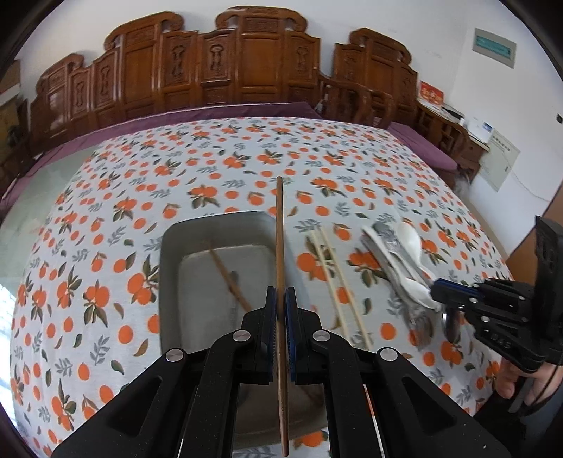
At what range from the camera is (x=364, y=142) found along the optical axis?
1.767ft

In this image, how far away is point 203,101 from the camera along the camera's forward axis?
0.97 meters

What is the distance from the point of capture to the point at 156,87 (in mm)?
839

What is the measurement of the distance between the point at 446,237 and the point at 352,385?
1.309ft

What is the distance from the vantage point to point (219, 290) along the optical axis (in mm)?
219

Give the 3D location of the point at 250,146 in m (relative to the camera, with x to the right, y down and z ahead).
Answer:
(-0.068, -0.204, 0.439)

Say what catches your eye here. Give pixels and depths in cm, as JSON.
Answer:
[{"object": "metal tray", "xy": [169, 247], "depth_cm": 20.3}, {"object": "pale chopsticks", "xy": [330, 285], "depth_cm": 24.0}, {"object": "dark brown chopstick", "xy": [280, 240], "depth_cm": 14.9}]

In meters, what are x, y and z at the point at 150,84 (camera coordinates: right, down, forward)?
(-0.739, -0.874, 0.817)

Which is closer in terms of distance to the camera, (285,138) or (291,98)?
(285,138)

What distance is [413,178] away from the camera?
44.9 cm

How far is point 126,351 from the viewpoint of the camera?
158 millimetres

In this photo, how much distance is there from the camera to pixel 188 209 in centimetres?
29.5

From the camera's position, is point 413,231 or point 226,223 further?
point 413,231

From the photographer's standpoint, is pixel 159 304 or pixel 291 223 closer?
pixel 159 304

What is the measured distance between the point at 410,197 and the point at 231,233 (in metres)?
0.37

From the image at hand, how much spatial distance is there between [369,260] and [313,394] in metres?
0.18

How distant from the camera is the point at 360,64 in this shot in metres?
0.98

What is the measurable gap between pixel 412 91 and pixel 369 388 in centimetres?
181.5
